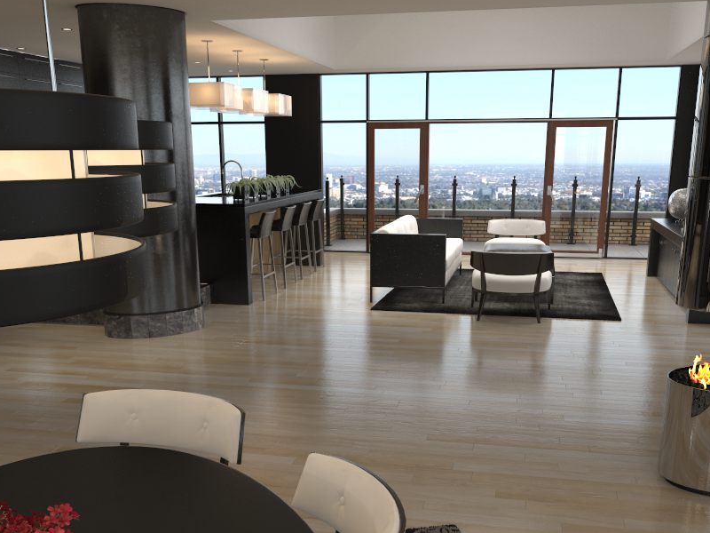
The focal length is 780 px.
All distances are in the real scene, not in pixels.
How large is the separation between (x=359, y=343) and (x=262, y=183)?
3.62 m

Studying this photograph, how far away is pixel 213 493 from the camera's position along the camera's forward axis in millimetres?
1940

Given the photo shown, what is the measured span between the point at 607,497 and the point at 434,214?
10.9m

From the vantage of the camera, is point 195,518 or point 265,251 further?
point 265,251

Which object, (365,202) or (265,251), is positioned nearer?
(265,251)

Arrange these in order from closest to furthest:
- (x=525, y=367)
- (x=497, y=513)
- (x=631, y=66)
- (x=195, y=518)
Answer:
(x=195, y=518), (x=497, y=513), (x=525, y=367), (x=631, y=66)

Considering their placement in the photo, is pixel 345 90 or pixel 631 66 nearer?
pixel 631 66

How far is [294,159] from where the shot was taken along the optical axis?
1278 cm

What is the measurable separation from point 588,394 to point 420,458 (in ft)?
5.49

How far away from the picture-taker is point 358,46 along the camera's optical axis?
11.8 meters

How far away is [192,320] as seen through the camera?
7.20m

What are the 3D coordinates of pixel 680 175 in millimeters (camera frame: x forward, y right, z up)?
(11561, 4700, 1298)

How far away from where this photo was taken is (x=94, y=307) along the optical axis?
99 centimetres

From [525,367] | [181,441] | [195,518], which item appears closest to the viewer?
[195,518]

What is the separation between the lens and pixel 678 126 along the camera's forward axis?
11485 millimetres

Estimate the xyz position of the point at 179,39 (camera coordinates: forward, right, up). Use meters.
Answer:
(6.93, -1.48, 1.90)

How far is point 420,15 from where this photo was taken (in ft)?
37.9

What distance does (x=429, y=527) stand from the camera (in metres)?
3.32

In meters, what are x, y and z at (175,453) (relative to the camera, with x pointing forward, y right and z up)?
(2.21, -0.52, -0.54)

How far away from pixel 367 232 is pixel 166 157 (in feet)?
20.2

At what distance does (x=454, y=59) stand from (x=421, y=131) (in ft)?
3.95

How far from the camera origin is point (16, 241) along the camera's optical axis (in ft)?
3.20

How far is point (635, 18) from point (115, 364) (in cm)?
847
